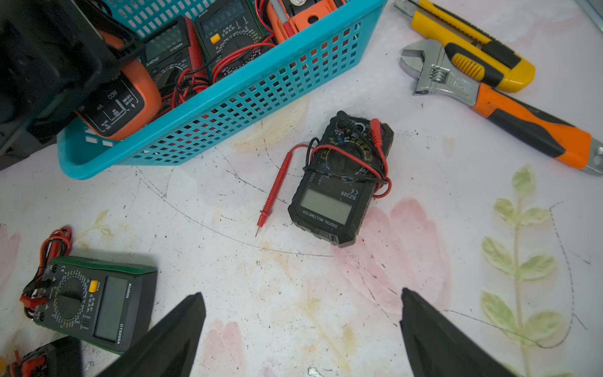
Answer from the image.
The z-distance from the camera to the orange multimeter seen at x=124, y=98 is 19.9 centimetres.
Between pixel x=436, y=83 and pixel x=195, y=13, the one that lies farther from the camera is pixel x=195, y=13.
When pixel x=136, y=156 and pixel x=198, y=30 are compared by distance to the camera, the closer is pixel x=136, y=156.
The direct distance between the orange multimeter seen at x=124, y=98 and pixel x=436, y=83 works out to 31.0 centimetres.
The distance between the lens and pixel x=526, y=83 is 19.6 centimetres.
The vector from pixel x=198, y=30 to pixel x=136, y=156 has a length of 19.0 centimetres.
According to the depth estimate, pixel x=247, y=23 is 26.9 centimetres from the camera.
